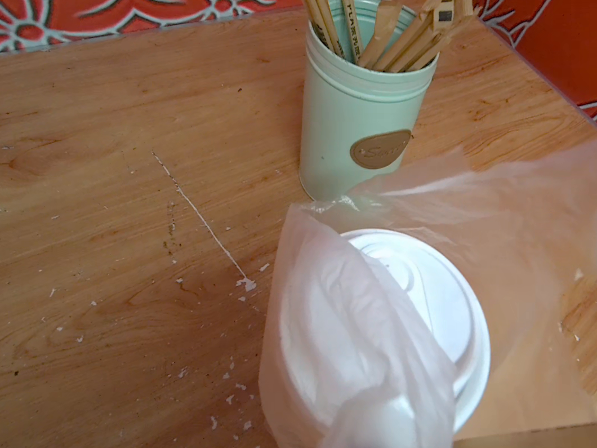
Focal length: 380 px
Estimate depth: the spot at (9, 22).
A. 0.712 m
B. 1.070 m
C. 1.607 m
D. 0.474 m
D
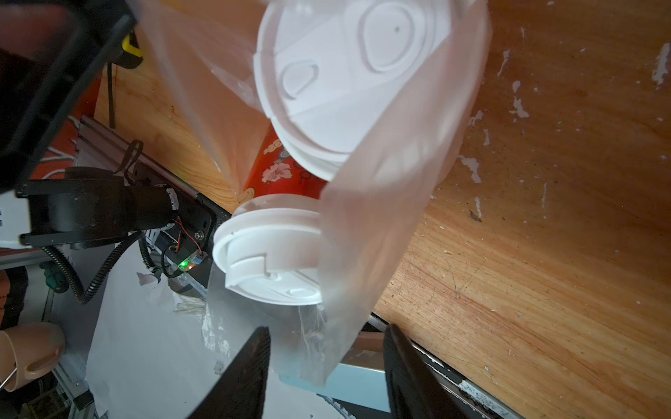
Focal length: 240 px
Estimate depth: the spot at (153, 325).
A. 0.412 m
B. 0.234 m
A
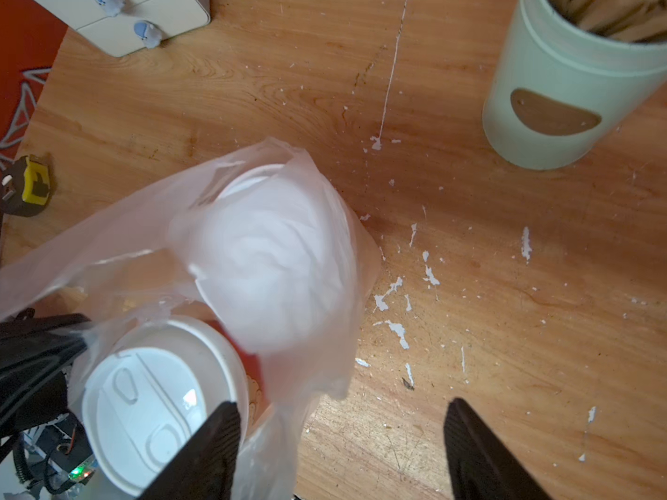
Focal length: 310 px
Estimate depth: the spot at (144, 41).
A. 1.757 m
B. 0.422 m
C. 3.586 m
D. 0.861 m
B
